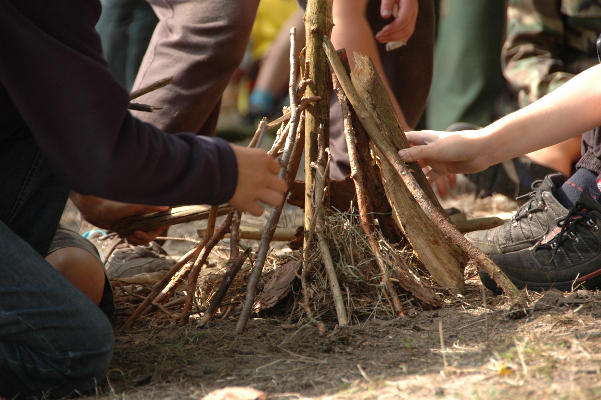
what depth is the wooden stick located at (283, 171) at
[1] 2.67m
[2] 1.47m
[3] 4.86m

2

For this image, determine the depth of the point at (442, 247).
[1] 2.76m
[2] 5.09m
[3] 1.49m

3

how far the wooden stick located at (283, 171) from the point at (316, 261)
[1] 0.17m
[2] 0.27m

1

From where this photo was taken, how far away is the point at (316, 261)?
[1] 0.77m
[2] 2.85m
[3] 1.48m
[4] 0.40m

3

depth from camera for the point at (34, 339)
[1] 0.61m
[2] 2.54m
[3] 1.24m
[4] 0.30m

3

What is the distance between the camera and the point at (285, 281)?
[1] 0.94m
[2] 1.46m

2

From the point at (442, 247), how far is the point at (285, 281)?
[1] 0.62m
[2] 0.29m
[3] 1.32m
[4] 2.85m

2

